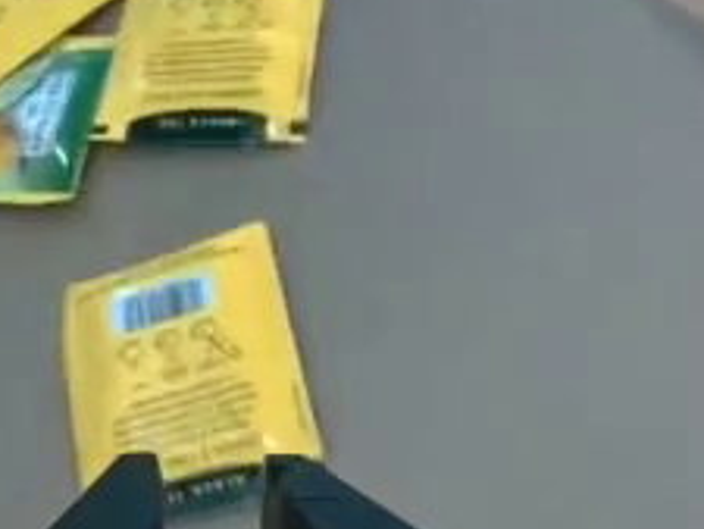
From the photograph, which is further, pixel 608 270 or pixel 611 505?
pixel 608 270

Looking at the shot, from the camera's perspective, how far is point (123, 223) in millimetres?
297

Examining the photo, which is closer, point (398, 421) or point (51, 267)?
point (398, 421)

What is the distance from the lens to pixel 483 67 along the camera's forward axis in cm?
29.8

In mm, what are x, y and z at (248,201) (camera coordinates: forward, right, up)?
(293, -30, 18)

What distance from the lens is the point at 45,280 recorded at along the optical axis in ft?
0.97

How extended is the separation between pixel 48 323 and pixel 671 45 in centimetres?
18.3

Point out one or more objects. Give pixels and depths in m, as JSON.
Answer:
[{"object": "yellow packet", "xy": [195, 364], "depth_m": 0.270}]

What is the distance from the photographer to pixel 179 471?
259mm

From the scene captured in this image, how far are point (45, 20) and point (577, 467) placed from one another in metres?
0.21

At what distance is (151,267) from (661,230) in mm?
131

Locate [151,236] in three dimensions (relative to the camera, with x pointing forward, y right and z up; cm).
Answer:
(29.4, -5.9, 0.8)

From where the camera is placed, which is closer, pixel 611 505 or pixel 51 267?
pixel 611 505

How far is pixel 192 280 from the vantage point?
0.921 ft

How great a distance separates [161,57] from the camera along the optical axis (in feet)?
1.03

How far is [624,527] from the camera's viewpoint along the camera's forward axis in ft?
0.79

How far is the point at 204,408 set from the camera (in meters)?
0.26

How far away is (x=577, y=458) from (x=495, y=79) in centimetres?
10.6
